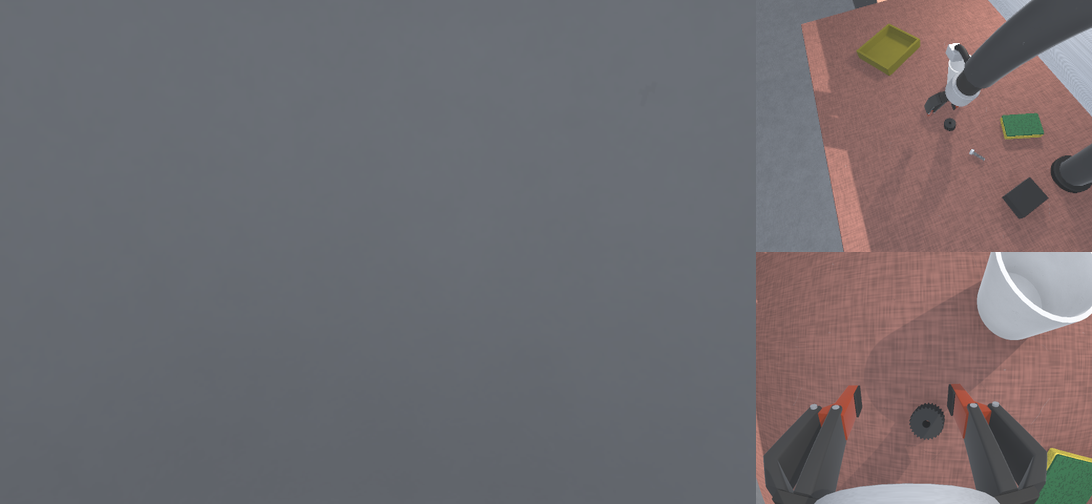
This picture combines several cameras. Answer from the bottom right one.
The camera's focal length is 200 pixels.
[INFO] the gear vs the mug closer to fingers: the gear
